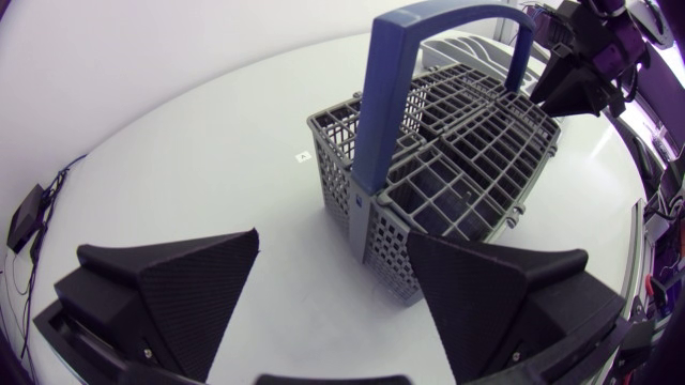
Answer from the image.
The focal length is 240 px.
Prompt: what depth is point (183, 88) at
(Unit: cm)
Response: 49.1 cm

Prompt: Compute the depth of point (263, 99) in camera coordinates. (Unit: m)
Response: 0.421 m

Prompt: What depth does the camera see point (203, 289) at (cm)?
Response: 6.4 cm

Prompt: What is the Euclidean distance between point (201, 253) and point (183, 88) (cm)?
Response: 58.7 cm

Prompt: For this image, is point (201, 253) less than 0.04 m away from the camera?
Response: Nope

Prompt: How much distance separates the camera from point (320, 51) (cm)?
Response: 55.8 cm

